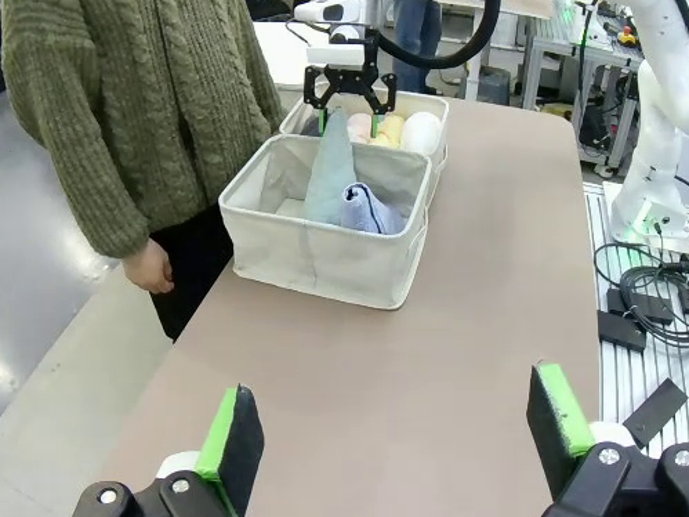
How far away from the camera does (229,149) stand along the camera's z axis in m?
0.825

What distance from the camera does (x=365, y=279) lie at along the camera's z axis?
0.700 meters

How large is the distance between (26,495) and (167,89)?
1.401 metres

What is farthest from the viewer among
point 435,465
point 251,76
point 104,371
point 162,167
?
point 104,371

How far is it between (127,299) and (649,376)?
184.5cm

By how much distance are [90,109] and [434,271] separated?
22.53 inches

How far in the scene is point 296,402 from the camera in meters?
0.618

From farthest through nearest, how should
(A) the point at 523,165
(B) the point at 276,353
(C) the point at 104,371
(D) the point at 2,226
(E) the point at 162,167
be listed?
(D) the point at 2,226 > (C) the point at 104,371 > (A) the point at 523,165 > (E) the point at 162,167 > (B) the point at 276,353

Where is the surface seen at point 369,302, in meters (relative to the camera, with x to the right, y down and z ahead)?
(0.036, 0.063, 0.728)

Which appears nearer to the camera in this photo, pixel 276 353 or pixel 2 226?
pixel 276 353

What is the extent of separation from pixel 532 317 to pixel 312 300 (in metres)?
0.330

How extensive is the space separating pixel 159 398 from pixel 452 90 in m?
3.417

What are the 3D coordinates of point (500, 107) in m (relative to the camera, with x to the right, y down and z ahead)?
(0.400, -0.385, 1.199)

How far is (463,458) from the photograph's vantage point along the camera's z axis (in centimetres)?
55.6

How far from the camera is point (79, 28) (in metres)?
0.562

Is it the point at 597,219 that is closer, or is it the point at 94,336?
the point at 597,219

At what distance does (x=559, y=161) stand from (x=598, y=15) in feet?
7.067

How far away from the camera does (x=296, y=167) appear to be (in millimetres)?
876

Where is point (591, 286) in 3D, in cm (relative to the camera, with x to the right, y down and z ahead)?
(40.2, 4.8, 74.8)

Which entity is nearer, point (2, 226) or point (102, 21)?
point (102, 21)

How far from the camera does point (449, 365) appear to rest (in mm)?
654

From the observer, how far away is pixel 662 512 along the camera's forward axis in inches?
3.12

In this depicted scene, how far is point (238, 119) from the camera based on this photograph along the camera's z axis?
0.818 metres
